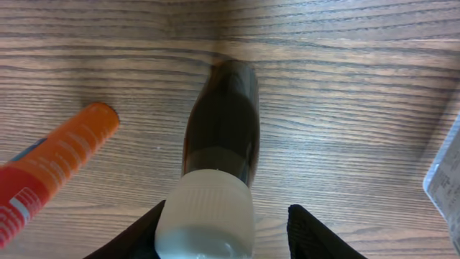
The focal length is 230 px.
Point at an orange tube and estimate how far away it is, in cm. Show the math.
Location: (53, 165)
Edges: (27, 149), (63, 184)
Size in pixels = √((63 - 27)² + (184 - 149)²) = 50 px
Real size ≈ 2.5 cm
Distance = focal length · real size / size in pixels = 230 · 2.5 / 50 = 11.5 cm
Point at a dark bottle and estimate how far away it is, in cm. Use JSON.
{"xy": [223, 123], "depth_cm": 9.2}
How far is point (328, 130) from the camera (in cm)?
16.5
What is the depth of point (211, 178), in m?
0.071
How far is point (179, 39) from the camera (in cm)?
14.3
